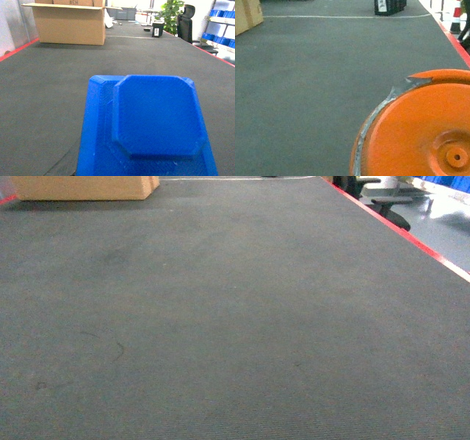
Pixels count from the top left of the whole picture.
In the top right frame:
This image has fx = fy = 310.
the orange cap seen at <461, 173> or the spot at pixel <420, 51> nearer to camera the orange cap seen at <461, 173>
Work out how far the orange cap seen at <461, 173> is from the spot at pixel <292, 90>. around 715mm
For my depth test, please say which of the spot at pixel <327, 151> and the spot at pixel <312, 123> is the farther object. the spot at pixel <312, 123>
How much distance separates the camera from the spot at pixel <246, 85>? around 795mm
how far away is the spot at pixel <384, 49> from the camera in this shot around 1031mm
